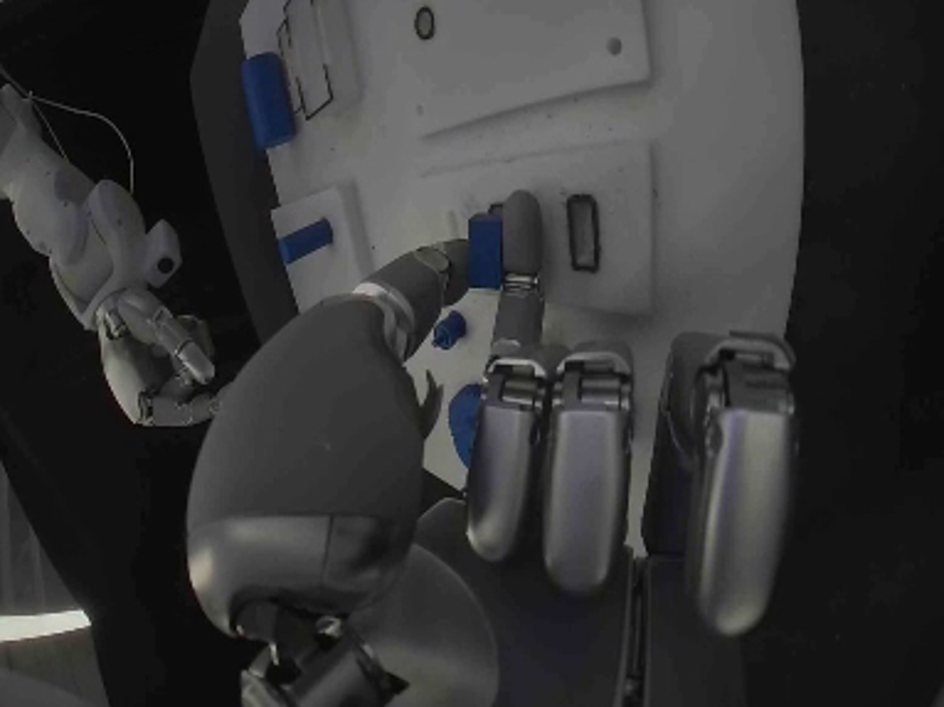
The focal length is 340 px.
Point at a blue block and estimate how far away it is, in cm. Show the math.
Pixel: (267, 107)
Endpoints: (257, 55), (276, 144)
Size in pixels = sqrt((276 - 257)^2 + (144 - 55)^2) = 91 px
Physical size: about 5.8 cm
Depth = focal length * physical size / size in pixels = 340 * 5.8 / 91 = 21.7 cm
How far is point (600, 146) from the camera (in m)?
0.099
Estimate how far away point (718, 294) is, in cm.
9.4
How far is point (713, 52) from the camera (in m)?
0.070
